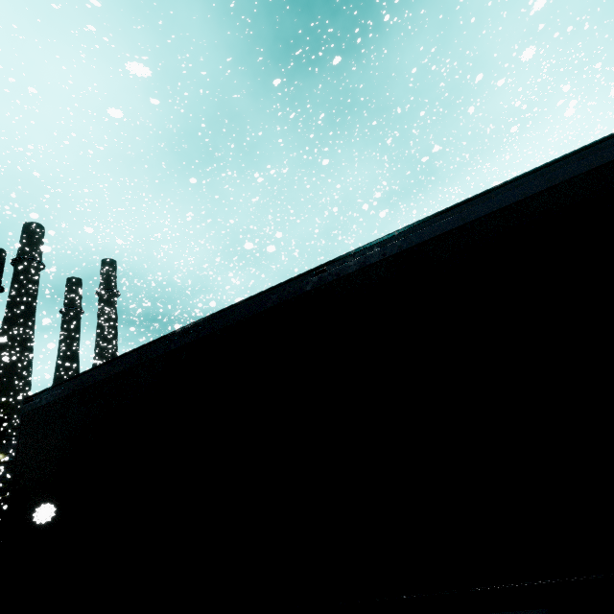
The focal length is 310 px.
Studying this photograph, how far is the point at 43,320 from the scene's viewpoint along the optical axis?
7781 millimetres

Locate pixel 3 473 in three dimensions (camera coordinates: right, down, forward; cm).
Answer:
(-4049, 2220, 4094)

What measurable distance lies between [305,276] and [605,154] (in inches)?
106

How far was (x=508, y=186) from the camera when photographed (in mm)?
2732

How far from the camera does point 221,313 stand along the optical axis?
3.63 metres

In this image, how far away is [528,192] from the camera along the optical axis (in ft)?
8.55

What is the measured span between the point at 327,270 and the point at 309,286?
0.26 metres

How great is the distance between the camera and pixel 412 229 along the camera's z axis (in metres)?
2.98

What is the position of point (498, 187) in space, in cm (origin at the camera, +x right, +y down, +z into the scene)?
(171, -107, 275)

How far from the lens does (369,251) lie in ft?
10.1

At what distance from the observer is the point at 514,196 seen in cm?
264

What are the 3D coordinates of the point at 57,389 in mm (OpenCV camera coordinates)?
(-3609, 1185, 4434)

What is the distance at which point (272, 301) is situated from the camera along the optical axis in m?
3.32

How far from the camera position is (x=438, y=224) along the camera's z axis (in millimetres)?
2832
